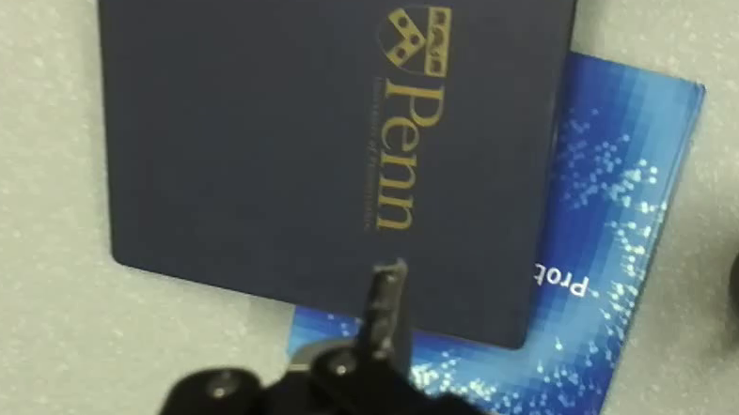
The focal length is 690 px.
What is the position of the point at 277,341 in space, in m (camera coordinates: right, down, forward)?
(-0.065, 0.097, 0.510)

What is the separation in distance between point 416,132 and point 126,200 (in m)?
0.216

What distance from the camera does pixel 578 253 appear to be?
0.415 metres

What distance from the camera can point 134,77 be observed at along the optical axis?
0.460 metres

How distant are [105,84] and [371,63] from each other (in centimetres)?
18.7

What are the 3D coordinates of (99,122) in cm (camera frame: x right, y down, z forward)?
(-18.6, -5.9, 50.9)

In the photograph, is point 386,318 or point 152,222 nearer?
point 386,318

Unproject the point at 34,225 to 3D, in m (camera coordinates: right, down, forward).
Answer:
(-0.240, 0.013, 0.536)

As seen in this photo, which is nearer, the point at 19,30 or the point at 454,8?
the point at 454,8

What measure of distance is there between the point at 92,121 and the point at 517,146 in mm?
306

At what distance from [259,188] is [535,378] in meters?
0.214

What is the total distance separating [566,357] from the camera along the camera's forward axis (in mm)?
429

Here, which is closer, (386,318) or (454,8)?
(386,318)

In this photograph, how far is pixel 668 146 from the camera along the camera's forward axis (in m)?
0.391

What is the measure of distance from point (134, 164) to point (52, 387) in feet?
0.666

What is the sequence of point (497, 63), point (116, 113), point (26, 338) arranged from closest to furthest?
point (497, 63), point (116, 113), point (26, 338)

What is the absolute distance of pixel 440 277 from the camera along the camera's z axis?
40.9cm

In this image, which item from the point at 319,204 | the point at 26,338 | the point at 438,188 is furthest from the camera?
the point at 26,338

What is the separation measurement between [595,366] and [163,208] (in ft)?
0.989

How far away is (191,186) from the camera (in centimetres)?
46.4

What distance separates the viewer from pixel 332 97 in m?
0.408

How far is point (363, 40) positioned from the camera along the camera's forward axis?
1.286ft

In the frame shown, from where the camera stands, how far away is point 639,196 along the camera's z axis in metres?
0.401
